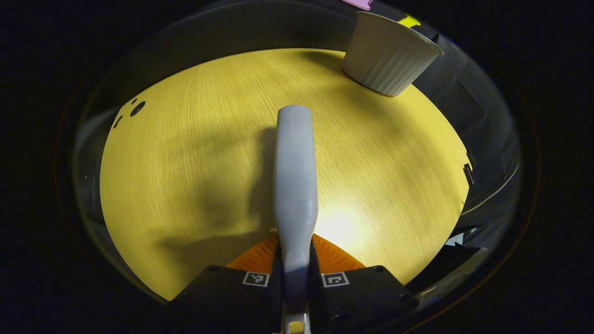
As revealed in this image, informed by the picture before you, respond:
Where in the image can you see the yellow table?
(185,176)

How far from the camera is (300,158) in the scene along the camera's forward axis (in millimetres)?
108

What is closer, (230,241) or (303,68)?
(230,241)

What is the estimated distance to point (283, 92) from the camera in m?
0.205

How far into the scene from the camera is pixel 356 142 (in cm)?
18.9

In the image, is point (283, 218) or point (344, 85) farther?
point (344, 85)

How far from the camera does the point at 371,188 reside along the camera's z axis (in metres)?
0.167

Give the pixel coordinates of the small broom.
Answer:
[295, 176]

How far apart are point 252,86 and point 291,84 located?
0.067 meters

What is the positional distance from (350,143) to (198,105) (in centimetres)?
24.3

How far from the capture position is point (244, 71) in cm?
22.0

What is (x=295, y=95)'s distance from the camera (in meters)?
0.205

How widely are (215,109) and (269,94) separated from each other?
0.283 feet

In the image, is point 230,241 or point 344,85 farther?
point 344,85

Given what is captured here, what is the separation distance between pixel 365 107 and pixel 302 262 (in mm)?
271

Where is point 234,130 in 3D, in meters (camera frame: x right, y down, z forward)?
(-0.079, -0.057, 0.170)

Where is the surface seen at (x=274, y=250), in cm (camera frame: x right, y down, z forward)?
(-1.7, 7.4, 10.4)

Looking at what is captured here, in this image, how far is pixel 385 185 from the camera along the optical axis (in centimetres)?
17.2

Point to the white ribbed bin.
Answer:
(390,60)

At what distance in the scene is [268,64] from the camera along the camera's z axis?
0.237m
